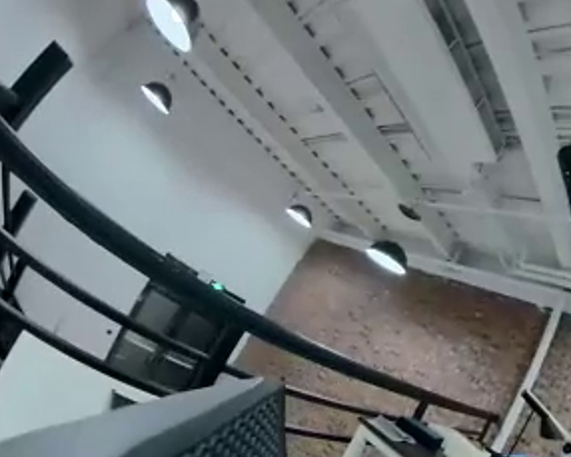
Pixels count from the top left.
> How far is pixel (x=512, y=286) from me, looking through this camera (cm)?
~262.0 cm
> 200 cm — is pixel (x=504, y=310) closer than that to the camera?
Nope
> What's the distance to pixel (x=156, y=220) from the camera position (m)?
~5.202 m
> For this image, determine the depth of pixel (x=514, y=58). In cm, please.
~114.3 cm
